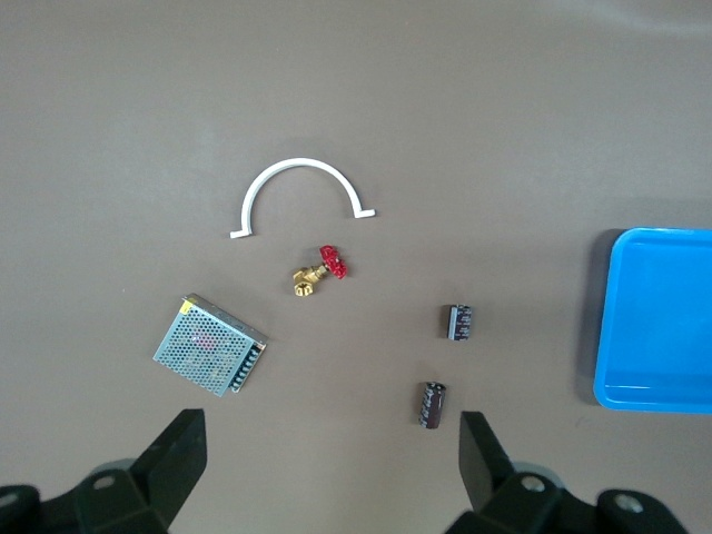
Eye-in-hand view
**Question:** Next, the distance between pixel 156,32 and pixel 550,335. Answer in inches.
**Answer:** Approximately 27.3 in.

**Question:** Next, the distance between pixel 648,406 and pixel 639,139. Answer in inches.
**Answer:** Approximately 15.0 in.

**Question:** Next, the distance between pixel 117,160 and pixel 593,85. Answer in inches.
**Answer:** Approximately 26.2 in.

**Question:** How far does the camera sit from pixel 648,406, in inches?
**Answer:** Looks like 24.3 in.

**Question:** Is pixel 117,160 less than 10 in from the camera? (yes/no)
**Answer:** No.

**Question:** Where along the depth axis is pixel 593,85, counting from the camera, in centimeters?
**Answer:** I'd estimate 58.7 cm.

